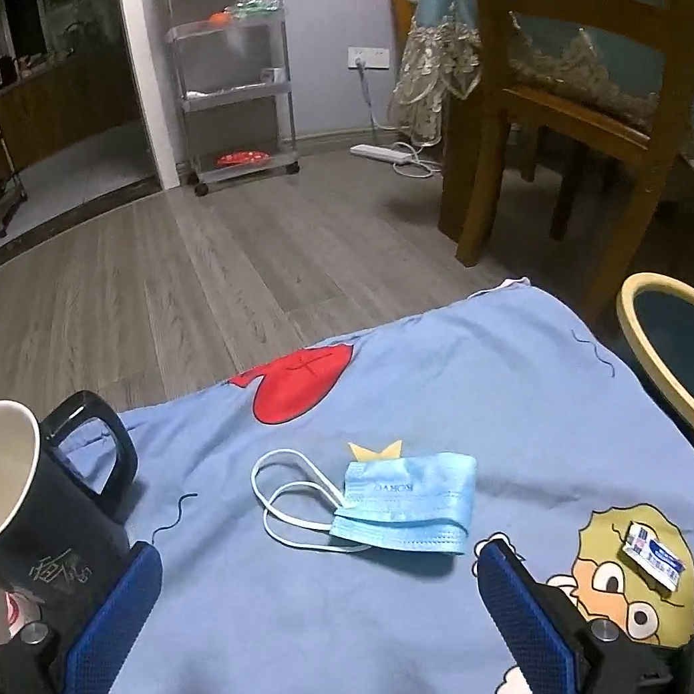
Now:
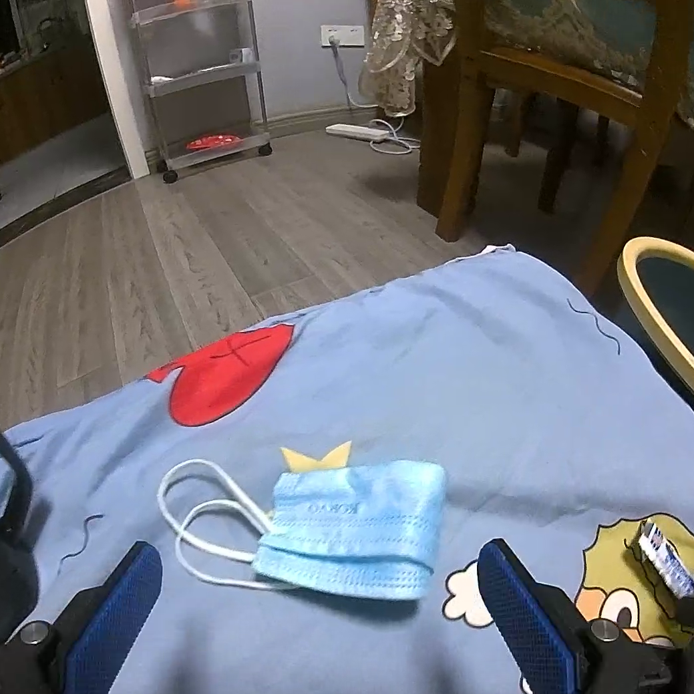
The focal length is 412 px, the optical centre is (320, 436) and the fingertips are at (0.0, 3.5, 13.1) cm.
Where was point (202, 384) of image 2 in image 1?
[280, 390]
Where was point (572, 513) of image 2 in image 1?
[569, 501]
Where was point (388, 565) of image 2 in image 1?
[438, 527]
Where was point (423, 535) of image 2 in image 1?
[462, 505]
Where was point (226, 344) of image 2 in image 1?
[297, 359]
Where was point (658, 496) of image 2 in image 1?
[641, 491]
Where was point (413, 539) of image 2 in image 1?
[455, 507]
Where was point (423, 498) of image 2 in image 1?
[462, 480]
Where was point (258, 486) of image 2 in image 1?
[331, 472]
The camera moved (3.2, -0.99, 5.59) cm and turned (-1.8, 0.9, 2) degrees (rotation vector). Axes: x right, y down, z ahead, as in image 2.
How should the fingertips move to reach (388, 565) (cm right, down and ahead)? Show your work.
Same point in image 1: (438, 527)
Lens distortion: small
With the camera's turn undone = (438, 527) rotated by (1.8, -0.9, -2) degrees = (433, 509)
Shift in y = 509 − 565 = -56 px
Pixels from centre = 509 − 436 = 73 px
Depth = (focal length × move down − pixels from centre × move ahead) / shift = (412 × (-0.99) − 73 × 5.59) / (-56) = (-407.88 − 408.07) / (-56) = -815.95 / (-56) = 14.6 cm
Right of the camera ≈ 2.6 cm
Down from the camera ≈ 4.8 cm
Offset = (right, down, depth) − fingertips = (2.6, 4.8, 14.6) − (0.0, 3.5, 13.1) = (2.6, 1.3, 1.5) cm
Between the fingers? maybe
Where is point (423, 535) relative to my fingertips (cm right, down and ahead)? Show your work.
Same point in image 1: (462, 505)
Lens distortion: small
With the camera's turn undone = (462, 505) rotated by (1.8, -0.9, -2) degrees = (456, 487)
Shift in y = 487 − 535 = -48 px
Pixels from centre = 487 − 436 = 51 px
Depth = (focal length × move down − pixels from centre × move ahead) / shift = (412 × (-0.99) − 51 × 5.59) / (-48) = (-407.88 − 285.09) / (-48) = -692.97 / (-48) = 14.4 cm
Right of the camera ≈ 3.8 cm
Down from the camera ≈ 3.6 cm
Offset = (right, down, depth) − fingertips = (3.8, 3.6, 14.4) − (0.0, 3.5, 13.1) = (3.8, 0.1, 1.3) cm
Between the fingers? maybe
